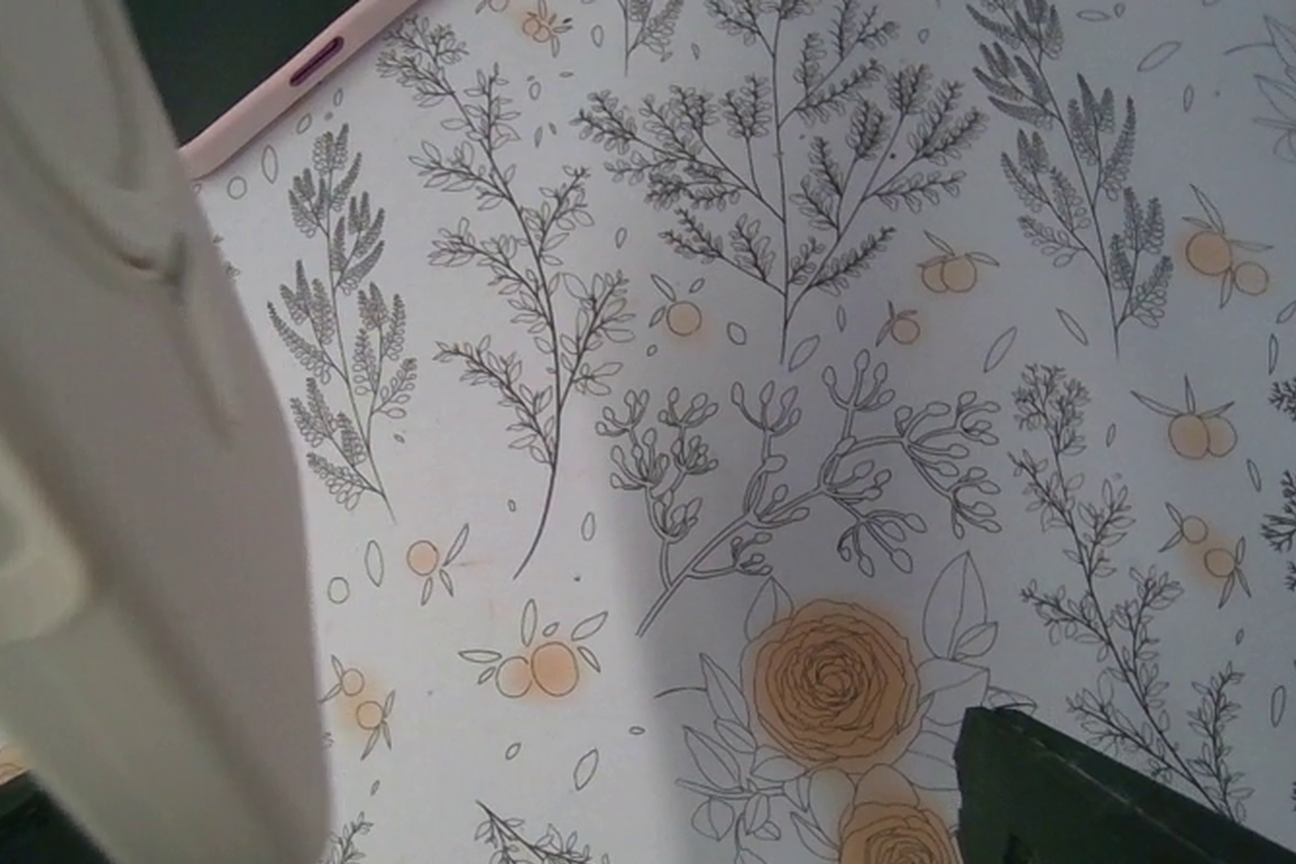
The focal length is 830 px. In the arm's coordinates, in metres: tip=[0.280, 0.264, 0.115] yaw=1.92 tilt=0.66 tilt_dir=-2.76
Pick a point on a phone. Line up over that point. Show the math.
Phone: pixel (241, 53)
Going straight down, the gripper lands at: (586, 711)
Gap right in the picture ≈ -0.093 m
Gap up in the picture ≈ 0.174 m
Picture right, in the arm's axes = (cos(yaw), sin(yaw)) = (cos(1.92), sin(1.92)) = (-0.342, 0.940)
Picture up, in the arm's axes = (-sin(yaw), cos(yaw)) = (-0.940, -0.342)
Move = gap right · picture right + gap up · picture up = -0.093 · (-0.342, 0.940) + 0.174 · (-0.940, -0.342) = (-0.132, -0.147) m
New position = tip + move = (0.280, 0.264) + (-0.132, -0.147) = (0.148, 0.117) m
Length of the move = √((-0.132)² + (-0.147)²) = 0.198 m
Lined up to begin with (within 0.02 m)? 0.198 ≥ 0.02, so no
